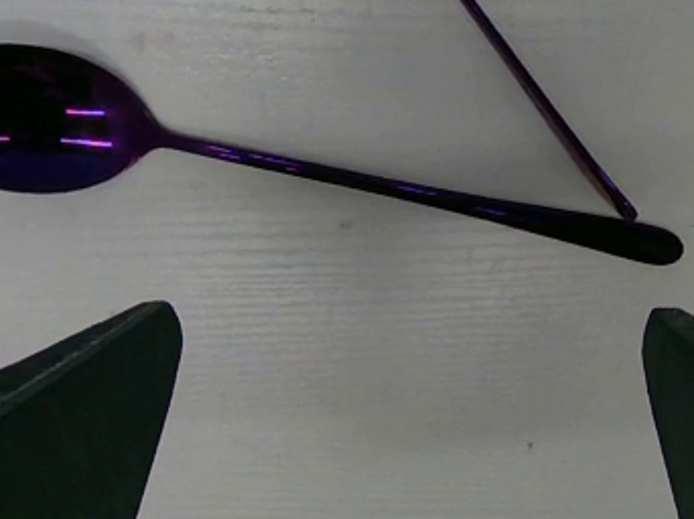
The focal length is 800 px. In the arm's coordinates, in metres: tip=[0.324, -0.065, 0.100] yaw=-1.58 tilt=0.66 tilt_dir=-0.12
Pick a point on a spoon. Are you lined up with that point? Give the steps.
Spoon: at (13, 116)
Spot straight below the gripper: (397, 226)
Error right in the image ≈ -0.095 m
Error up in the image ≈ 0.034 m
Image right, in the arm's axes = (cos(yaw), sin(yaw)) = (cos(-1.58), sin(-1.58)) = (-0.009, -1.000)
Image up, in the arm's axes = (-sin(yaw), cos(yaw)) = (1.000, -0.009)
Move = error right · image right + error up · image up = -0.095 · (-0.009, -1.000) + 0.034 · (1.000, -0.009) = (0.035, 0.095) m
Goal = tip + move = (0.324, -0.065) + (0.035, 0.095) = (0.359, 0.030) m
Length of the move = √(0.035² + 0.095²) = 0.101 m
Lined up (within 0.02 m)? 0.101 ≥ 0.02, so no
